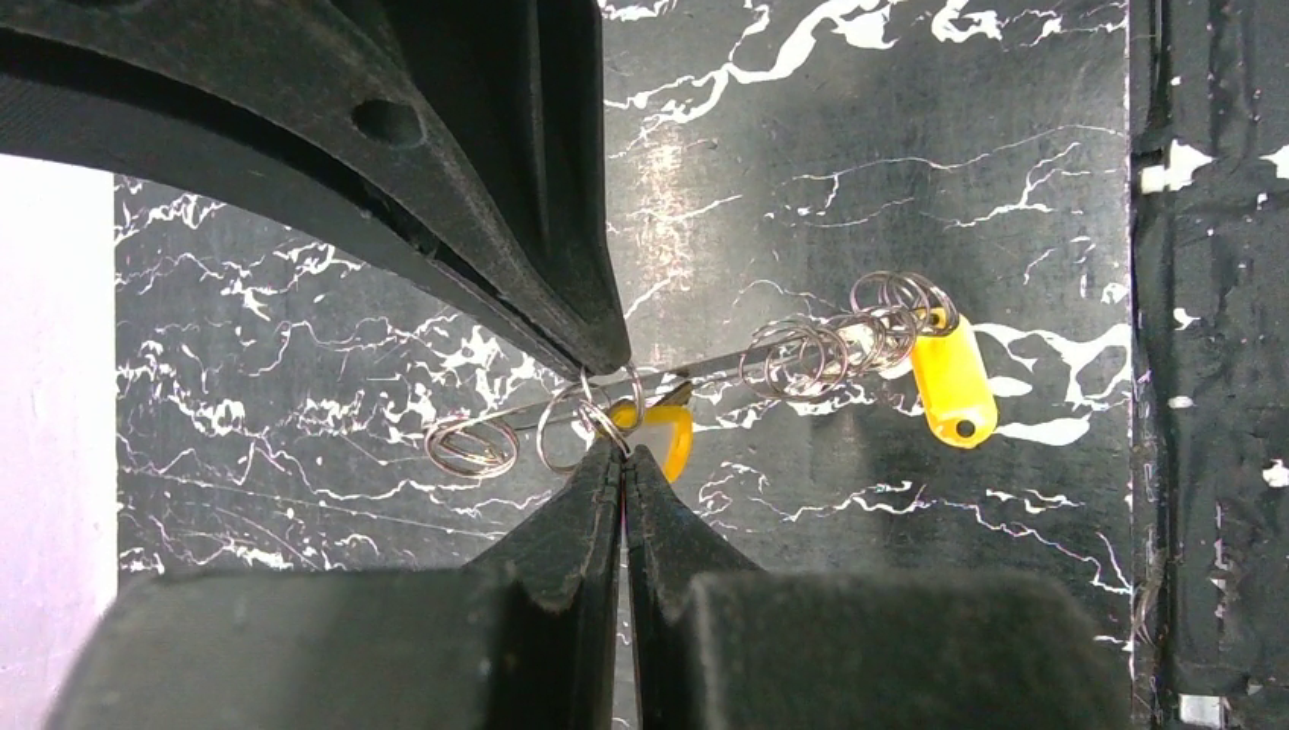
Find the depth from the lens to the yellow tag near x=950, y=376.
Approx. 8.6 inches.

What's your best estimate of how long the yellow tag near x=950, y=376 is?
Approx. 1.5 inches.

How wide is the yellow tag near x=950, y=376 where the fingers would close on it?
Approx. 0.8 inches.

